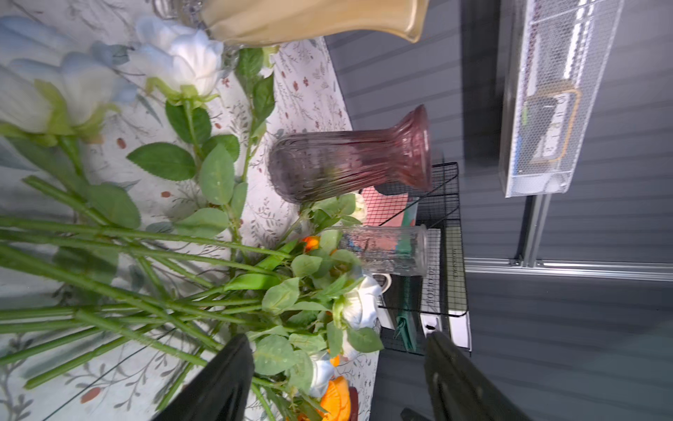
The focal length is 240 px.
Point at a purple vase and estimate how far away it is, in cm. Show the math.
Position in the image: (323, 164)
Opposite edges: (268, 162), (428, 147)
Apparent span = √((428 − 268)² + (162 − 147)²) = 161 px
Actual span ≈ 21.3 cm
Depth = focal length × actual span / apparent span = 240 × 21.3 / 161 = 31.8 cm
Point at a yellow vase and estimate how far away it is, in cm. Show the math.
Position in the image: (242, 22)
Opposite edges: (204, 23), (423, 23)
Apparent span = 423 − 204 = 219 px
Actual span ≈ 20.1 cm
Depth = focal length × actual span / apparent span = 240 × 20.1 / 219 = 22.0 cm
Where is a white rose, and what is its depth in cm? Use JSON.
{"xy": [176, 54], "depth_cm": 18.6}
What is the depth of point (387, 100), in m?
0.607
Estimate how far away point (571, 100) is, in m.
0.400
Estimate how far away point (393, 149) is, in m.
0.274
